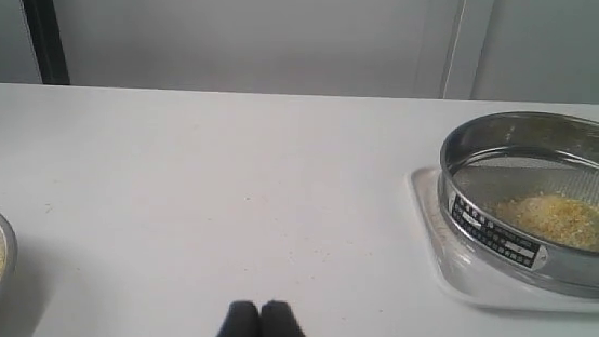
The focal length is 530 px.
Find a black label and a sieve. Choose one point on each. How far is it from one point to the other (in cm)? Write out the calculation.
Black label: at (502, 241), depth: about 41.3 cm
Sieve: at (502, 158), depth: about 55.2 cm
Offset in the image plane: about 9.9 cm
Depth offset = 55.2 - 41.3 = 13.9 cm
Total distance = sqrt(offset in the image plane^2 + depth offset^2) = sqrt(9.9^2 + 13.9^2) = 17.1 cm
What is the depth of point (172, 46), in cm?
91.7
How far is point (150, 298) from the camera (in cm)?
40.9
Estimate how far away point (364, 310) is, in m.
0.40
